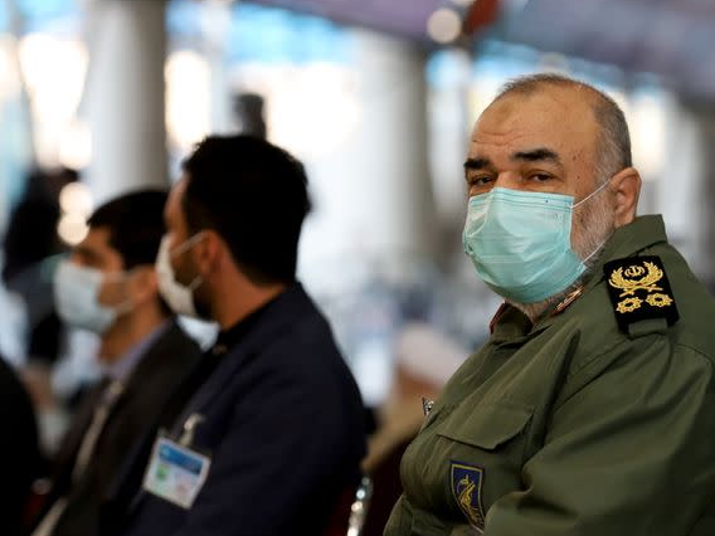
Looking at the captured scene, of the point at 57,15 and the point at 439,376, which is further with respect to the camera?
the point at 57,15

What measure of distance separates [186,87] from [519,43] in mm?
5570

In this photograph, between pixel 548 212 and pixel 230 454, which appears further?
pixel 230 454

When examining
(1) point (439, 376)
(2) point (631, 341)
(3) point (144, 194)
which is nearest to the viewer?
(2) point (631, 341)

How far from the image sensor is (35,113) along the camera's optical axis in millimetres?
17294

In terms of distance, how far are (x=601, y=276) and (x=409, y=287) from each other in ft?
66.2

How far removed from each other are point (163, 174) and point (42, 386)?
8.49ft

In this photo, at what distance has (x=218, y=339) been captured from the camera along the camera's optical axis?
6.06m

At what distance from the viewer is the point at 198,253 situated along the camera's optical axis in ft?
19.8

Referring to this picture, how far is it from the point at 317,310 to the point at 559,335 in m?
2.00

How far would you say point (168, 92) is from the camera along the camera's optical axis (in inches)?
763

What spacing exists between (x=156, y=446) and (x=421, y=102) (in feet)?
62.2

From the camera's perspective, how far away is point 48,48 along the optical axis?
17439 millimetres

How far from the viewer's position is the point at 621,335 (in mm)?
3772

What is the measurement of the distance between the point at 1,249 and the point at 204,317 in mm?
10855

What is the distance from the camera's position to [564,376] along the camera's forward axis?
3835 mm

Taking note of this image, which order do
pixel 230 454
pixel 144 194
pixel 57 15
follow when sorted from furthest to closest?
pixel 57 15 > pixel 144 194 > pixel 230 454

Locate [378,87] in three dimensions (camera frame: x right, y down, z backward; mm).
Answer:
(184, -1603, -24000)

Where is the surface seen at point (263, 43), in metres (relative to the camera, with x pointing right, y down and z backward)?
(-0.72, -1.73, -20.83)

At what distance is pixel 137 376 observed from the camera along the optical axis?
6898mm

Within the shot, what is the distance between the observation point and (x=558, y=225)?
165 inches

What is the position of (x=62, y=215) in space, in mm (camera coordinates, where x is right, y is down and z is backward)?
(-1893, -335, -17308)

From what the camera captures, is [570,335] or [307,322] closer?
[570,335]
